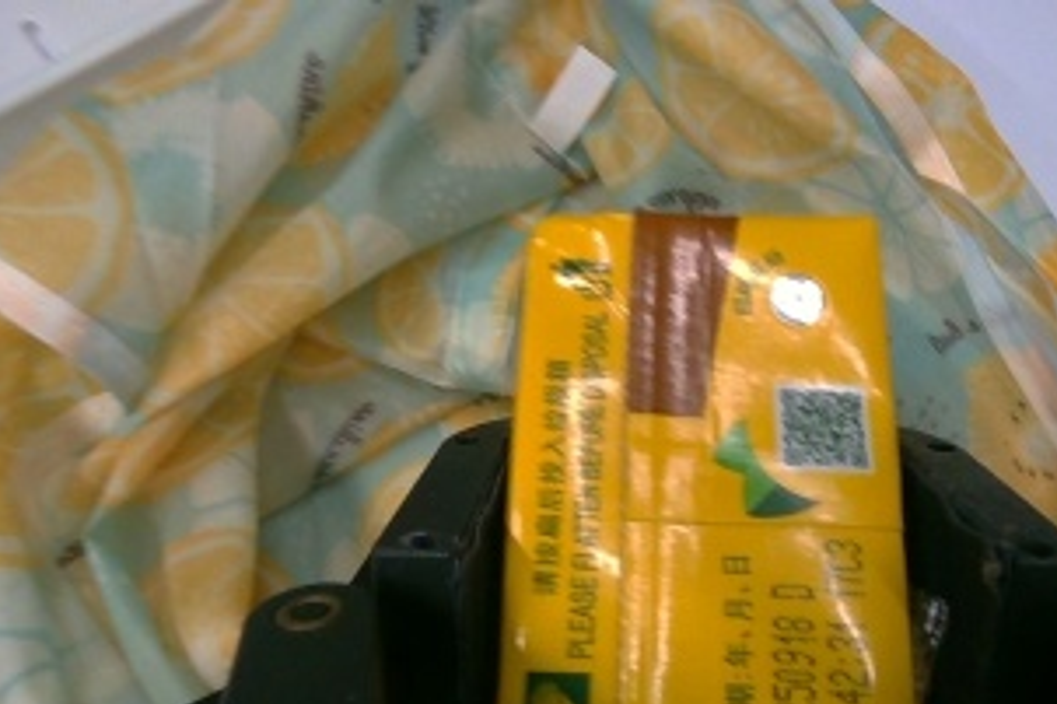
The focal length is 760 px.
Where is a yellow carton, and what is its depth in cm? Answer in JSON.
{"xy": [708, 681], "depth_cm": 7.3}
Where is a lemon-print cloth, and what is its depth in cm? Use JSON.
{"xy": [169, 411], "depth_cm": 13.9}
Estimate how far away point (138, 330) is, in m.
0.13
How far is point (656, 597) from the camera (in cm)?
7.5
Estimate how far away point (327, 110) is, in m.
0.14
